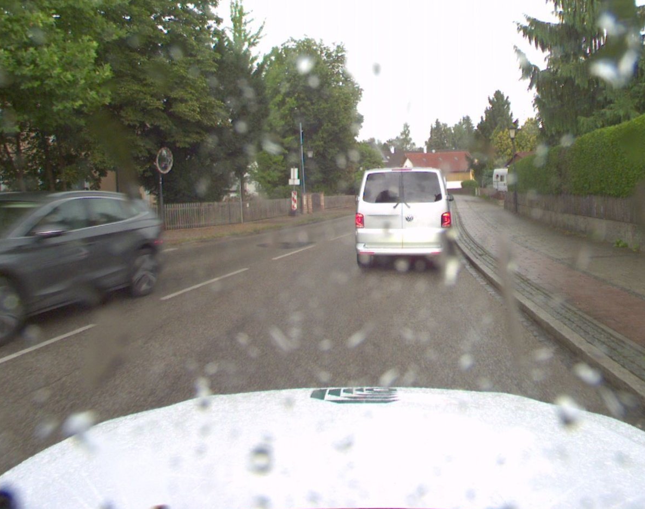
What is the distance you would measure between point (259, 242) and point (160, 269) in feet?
24.7

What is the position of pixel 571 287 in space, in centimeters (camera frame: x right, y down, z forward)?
(338, 44, 712)

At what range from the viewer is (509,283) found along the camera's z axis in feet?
25.9

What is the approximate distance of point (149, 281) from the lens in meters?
8.41

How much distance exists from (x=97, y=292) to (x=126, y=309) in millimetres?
440

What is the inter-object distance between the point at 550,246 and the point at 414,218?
3981 mm

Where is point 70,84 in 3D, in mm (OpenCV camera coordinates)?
(-5805, -3907, 12069)

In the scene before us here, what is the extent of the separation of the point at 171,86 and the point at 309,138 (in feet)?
81.0

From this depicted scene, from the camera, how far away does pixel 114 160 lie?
16766 mm

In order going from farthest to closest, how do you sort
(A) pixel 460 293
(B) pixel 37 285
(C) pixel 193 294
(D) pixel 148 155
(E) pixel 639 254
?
(D) pixel 148 155 → (E) pixel 639 254 → (C) pixel 193 294 → (A) pixel 460 293 → (B) pixel 37 285

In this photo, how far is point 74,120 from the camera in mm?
15011

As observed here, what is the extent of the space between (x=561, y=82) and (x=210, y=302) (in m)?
14.8

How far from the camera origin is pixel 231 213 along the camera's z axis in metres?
23.7

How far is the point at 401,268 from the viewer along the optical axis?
9.73 meters

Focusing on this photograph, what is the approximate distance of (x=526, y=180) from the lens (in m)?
21.3

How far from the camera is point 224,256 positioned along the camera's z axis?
12947 mm

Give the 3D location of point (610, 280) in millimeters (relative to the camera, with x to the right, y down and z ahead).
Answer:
(4090, 350, 7413)

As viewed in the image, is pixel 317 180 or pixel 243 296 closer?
pixel 243 296

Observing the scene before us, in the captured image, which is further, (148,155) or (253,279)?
(148,155)

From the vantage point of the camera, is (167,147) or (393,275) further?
(167,147)

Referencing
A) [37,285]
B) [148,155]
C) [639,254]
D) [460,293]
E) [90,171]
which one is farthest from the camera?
[148,155]

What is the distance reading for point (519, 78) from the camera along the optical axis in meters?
17.5

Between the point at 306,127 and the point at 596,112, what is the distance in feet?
88.6
